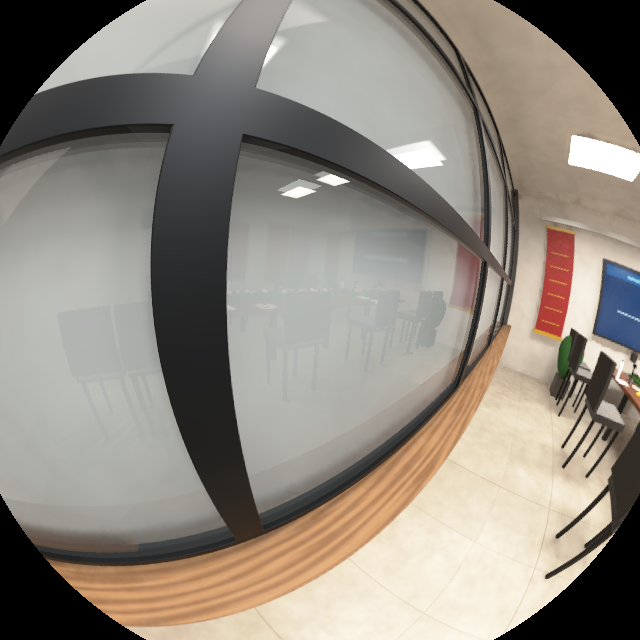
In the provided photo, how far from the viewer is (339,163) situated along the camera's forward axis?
0.218 m

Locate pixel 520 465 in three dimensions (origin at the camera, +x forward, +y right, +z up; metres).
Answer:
(1.096, 1.874, -1.360)

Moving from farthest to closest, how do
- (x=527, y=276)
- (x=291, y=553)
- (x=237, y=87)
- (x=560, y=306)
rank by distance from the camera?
1. (x=527, y=276)
2. (x=560, y=306)
3. (x=291, y=553)
4. (x=237, y=87)

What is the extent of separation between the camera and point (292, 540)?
0.322m

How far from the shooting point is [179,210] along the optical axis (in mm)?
139

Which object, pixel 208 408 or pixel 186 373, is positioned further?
pixel 208 408

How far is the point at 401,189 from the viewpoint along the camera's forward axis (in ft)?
0.980

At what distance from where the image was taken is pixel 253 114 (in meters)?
0.141

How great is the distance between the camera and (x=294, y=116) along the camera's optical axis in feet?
0.541

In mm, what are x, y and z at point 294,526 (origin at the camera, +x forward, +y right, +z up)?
(363, -62, -501)

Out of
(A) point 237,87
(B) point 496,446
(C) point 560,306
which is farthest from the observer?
(C) point 560,306

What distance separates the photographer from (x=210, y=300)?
17.8 centimetres

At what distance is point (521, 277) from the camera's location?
2853 mm

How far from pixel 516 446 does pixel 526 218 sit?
154.81 inches

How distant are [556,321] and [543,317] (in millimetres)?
294

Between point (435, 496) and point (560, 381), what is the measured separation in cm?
322.2

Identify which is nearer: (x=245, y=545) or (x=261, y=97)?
(x=261, y=97)

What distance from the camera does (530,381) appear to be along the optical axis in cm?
257.9

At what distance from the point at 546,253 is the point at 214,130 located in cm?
490.2

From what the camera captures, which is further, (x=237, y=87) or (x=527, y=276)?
(x=527, y=276)

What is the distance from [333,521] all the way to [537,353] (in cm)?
469.3

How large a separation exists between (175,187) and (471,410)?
1.238 metres

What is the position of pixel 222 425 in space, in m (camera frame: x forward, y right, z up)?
(0.213, -0.111, -0.120)
